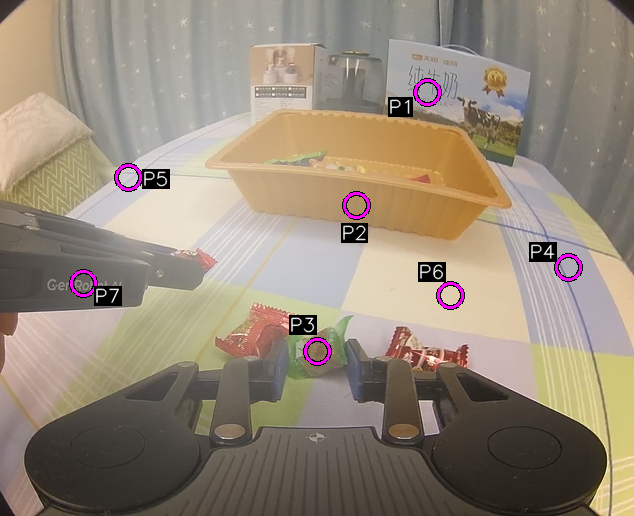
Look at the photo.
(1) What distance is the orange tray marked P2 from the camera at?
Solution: 25.9 centimeters
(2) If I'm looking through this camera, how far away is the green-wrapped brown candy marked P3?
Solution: 15.6 centimeters
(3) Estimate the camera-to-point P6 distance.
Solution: 21.2 centimeters
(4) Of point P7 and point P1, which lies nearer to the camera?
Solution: point P7
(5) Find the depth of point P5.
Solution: 39.3 centimeters
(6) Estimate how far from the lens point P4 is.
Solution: 23.9 centimeters
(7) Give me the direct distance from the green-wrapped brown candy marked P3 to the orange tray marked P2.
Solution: 14.9 centimeters
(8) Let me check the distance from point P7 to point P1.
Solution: 56.6 centimeters
